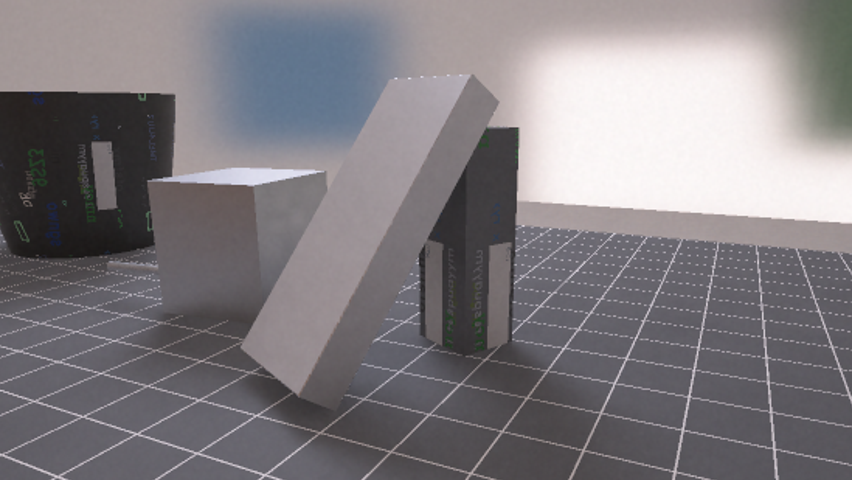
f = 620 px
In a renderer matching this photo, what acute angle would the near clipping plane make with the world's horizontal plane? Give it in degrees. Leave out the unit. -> 78
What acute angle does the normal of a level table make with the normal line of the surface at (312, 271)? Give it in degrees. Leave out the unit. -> 55
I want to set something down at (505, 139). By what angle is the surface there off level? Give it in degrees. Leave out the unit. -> 90
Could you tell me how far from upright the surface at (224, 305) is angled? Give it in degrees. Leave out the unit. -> 0
